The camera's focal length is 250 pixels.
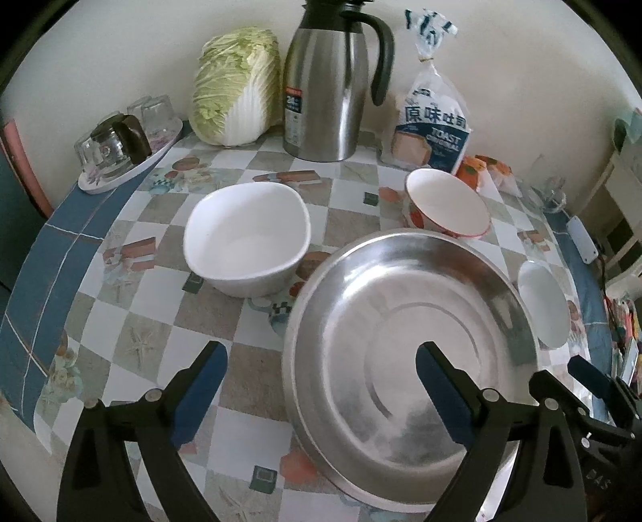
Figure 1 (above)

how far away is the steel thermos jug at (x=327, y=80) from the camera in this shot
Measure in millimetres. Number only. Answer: 254
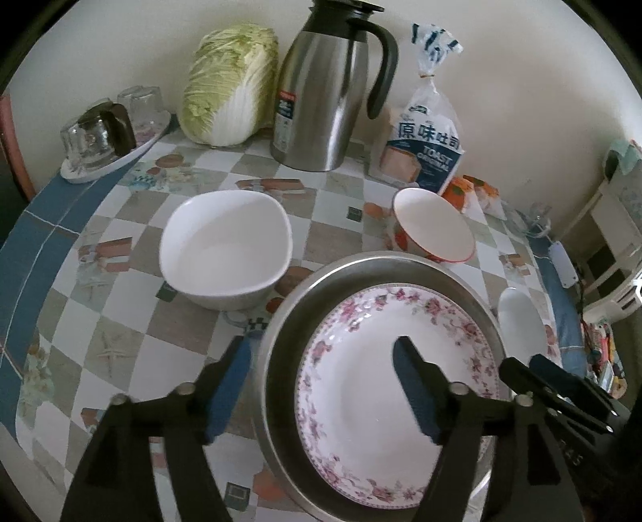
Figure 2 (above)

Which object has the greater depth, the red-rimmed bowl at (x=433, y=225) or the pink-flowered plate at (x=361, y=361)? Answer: red-rimmed bowl
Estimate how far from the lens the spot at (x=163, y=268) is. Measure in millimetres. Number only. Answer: 157
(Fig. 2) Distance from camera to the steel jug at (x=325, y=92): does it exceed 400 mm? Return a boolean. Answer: False
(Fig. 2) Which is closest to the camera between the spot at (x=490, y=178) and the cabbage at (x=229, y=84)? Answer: cabbage at (x=229, y=84)
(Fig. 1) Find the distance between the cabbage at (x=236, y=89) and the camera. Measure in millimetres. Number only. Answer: 256
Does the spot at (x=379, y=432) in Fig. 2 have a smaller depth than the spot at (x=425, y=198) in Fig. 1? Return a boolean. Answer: True
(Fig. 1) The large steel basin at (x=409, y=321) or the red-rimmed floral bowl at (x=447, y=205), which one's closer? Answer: large steel basin
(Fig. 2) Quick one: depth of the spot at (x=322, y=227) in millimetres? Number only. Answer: 295
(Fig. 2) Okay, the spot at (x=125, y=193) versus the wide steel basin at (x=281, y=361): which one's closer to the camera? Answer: wide steel basin at (x=281, y=361)
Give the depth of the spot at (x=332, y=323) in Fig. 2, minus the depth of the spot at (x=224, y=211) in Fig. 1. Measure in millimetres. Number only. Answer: -58
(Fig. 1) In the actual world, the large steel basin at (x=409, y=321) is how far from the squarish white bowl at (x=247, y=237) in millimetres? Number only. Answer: 193
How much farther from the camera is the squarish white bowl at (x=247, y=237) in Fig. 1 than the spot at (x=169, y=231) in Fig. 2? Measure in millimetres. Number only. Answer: 90
